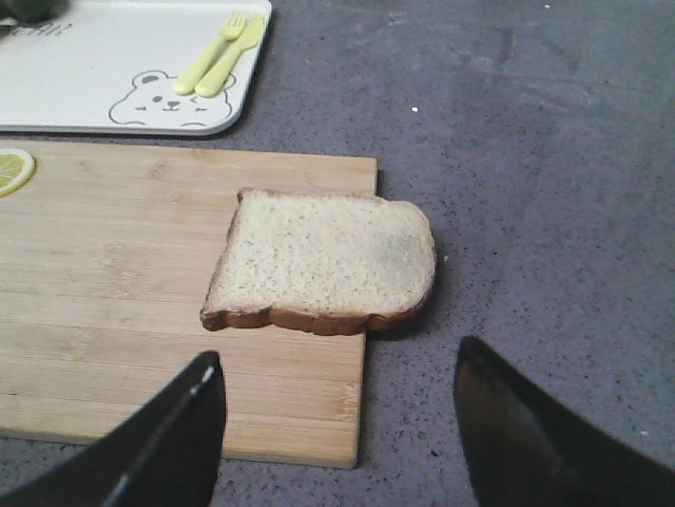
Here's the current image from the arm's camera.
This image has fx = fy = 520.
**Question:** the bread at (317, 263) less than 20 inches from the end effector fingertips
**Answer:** yes

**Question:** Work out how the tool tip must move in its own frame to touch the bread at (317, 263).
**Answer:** left by 0.6 inches, down by 2.2 inches, forward by 7.9 inches

